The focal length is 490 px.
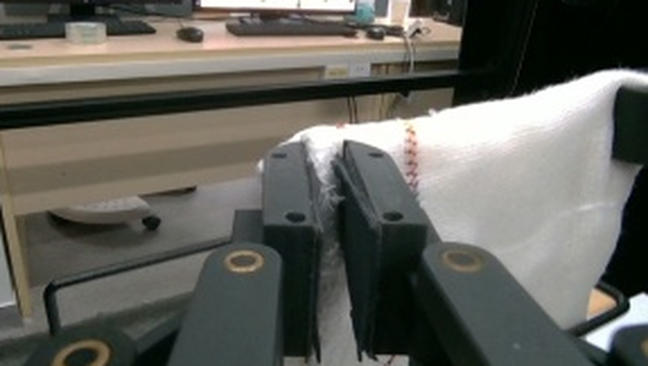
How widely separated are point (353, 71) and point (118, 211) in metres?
0.951

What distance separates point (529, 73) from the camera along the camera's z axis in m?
1.462

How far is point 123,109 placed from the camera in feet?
2.972

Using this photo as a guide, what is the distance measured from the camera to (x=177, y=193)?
2.041 meters

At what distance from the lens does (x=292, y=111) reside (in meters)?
1.537

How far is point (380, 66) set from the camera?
1.615m

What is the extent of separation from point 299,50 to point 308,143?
4.508 ft

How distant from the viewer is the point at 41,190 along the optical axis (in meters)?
1.212

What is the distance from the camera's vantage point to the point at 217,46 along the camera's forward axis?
132.2cm

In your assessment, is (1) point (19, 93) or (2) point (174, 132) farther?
(2) point (174, 132)

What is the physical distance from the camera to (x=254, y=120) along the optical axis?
147.4 cm

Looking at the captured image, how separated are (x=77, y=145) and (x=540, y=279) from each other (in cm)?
127.4

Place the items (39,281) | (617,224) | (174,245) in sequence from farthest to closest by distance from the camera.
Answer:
(174,245), (39,281), (617,224)

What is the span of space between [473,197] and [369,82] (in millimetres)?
1118

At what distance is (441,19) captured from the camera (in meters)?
2.268

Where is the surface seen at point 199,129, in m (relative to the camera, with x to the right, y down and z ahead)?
(-0.362, -0.154, 1.390)

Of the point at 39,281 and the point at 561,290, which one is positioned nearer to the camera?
the point at 561,290

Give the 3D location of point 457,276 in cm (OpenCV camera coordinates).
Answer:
(1.7, 1.2, 6.8)

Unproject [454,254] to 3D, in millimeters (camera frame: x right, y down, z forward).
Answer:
(19, 10, 74)

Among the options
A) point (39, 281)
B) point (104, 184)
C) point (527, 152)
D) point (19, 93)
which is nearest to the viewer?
point (527, 152)

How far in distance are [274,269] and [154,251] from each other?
5.590 ft

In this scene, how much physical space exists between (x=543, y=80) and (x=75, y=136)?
133.7 centimetres
